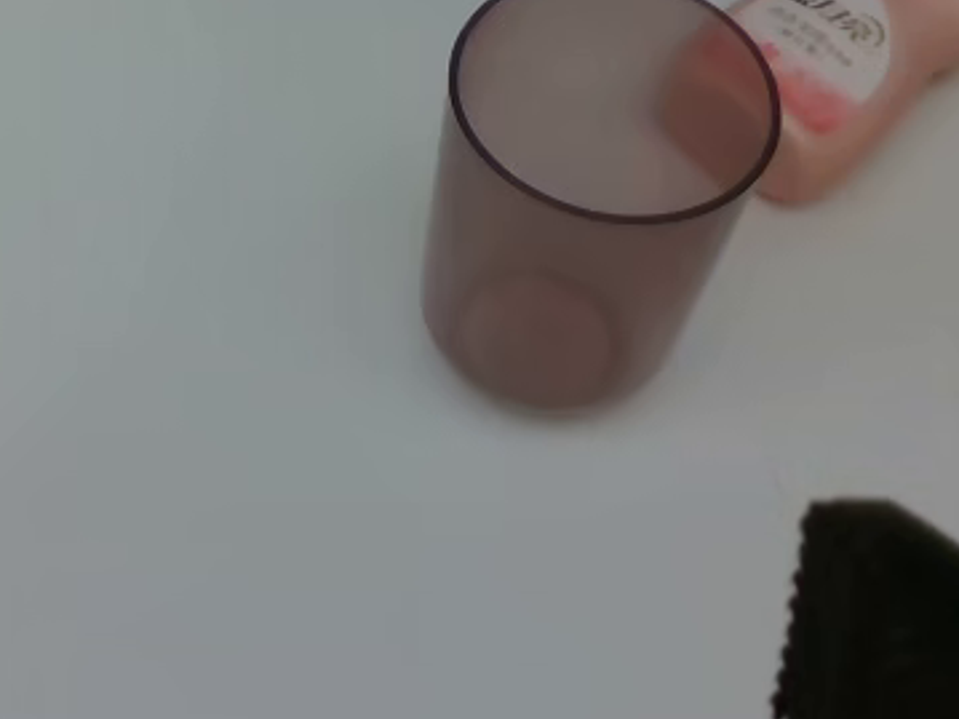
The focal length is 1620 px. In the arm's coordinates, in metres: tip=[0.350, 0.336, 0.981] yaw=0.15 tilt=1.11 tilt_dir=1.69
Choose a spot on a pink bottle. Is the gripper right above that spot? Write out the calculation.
Pink bottle: pixel (853, 49)
Where the gripper would land: below the image
Gap right in the image ≈ 0.163 m
Gap up in the image ≈ 0.239 m
Image right, in the arm's axes = (cos(yaw), sin(yaw)) = (cos(0.15), sin(0.15)) = (0.989, 0.149)
Image up, in the arm's axes = (-sin(yaw), cos(yaw)) = (-0.149, 0.989)
Move = gap right · image right + gap up · image up = 0.163 · (0.989, 0.149) + 0.239 · (-0.149, 0.989) = (0.126, 0.261) m
Target = tip + move = (0.350, 0.336) + (0.126, 0.261) = (0.476, 0.597) m
Length of the move = √(0.126² + 0.261²) = 0.290 m
Lined up (within 0.02 m)? 0.290 ≥ 0.02, so no
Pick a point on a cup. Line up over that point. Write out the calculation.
Cup: pixel (602, 185)
Where the gripper would land: below the image
Gap right in the image ≈ 0.090 m
Gap up in the image ≈ 0.188 m
Image right, in the arm's axes = (cos(yaw), sin(yaw)) = (cos(0.15), sin(0.15)) = (0.989, 0.149)
Image up, in the arm's axes = (-sin(yaw), cos(yaw)) = (-0.149, 0.989)
Move = gap right · image right + gap up · image up = 0.090 · (0.989, 0.149) + 0.188 · (-0.149, 0.989) = (0.061, 0.199) m
Target = tip + move = (0.350, 0.336) + (0.061, 0.199) = (0.411, 0.535) m
Length of the move = √(0.061² + 0.199²) = 0.208 m
Lined up before the move (within 0.02 m)? 0.208 ≥ 0.02, so no
